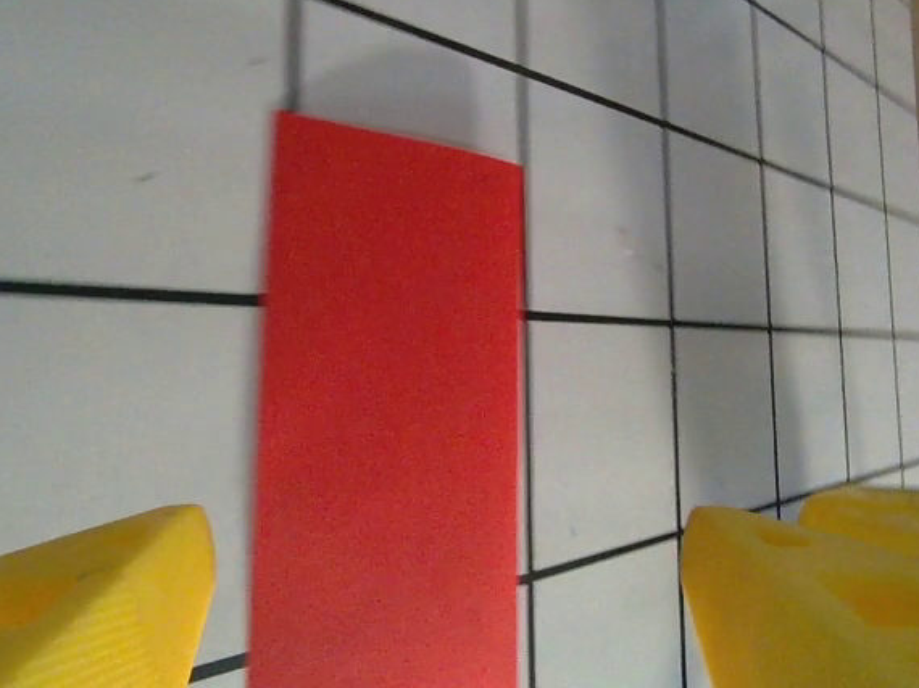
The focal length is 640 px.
In this image, the red paper sheet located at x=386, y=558 sits on the gripper's left.
In this image, the depth of the red paper sheet is roughly 20.4 centimetres.
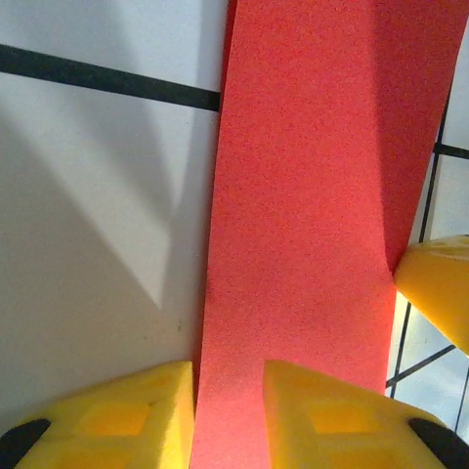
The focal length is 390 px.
In this image, the red paper sheet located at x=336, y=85 sits on the gripper's right.
In this image, the depth of the red paper sheet is roughly 10.1 centimetres.
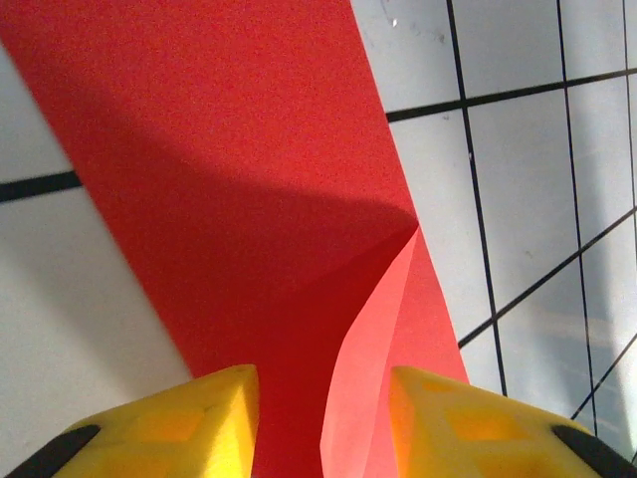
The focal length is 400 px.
In this image, the red paper sheet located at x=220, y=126 sits on the gripper's left.
In this image, the depth of the red paper sheet is roughly 10.4 centimetres.
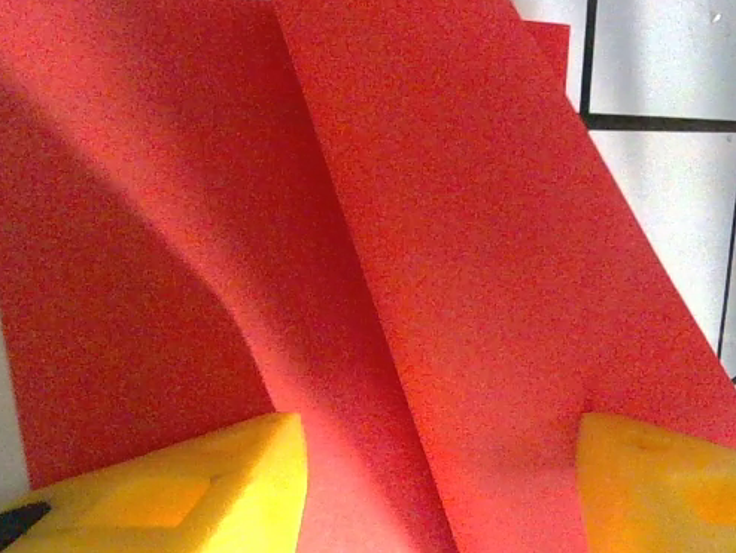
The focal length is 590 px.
In this image, the paper located at x=215, y=258 sits on the gripper's left.
In this image, the depth of the paper located at x=215, y=258 is roughly 8.2 centimetres.
